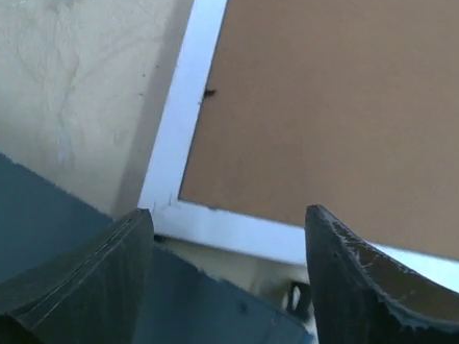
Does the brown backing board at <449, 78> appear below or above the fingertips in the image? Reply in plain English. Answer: The brown backing board at <449, 78> appears above the fingertips in the image.
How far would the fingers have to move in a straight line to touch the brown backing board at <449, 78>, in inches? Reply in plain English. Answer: I estimate 7 inches.
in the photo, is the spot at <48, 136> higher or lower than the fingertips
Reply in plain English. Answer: In the photo, the spot at <48, 136> appears higher than the fingertips.
